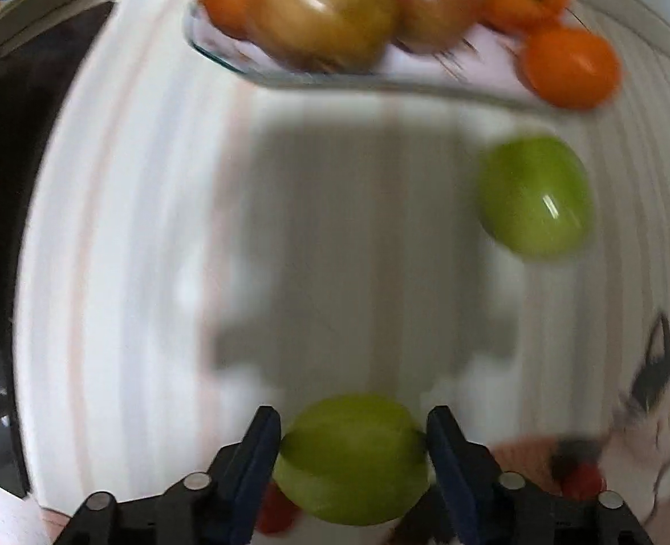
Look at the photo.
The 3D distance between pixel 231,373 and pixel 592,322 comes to 19.9 cm.
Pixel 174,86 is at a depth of 18.0 cm.
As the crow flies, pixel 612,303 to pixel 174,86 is 29.8 cm.
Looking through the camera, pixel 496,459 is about 14.8 cm away.
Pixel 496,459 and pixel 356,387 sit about 8.5 cm from each other.
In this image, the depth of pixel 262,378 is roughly 15.4 cm.
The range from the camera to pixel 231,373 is 15.4 cm.
